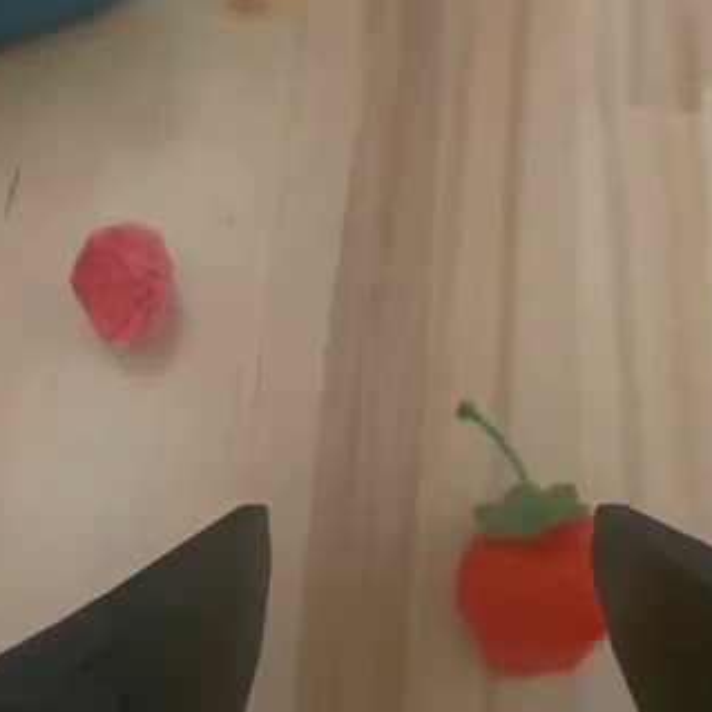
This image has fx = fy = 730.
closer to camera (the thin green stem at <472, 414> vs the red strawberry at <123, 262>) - The red strawberry.
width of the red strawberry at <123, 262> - 2.4 cm.
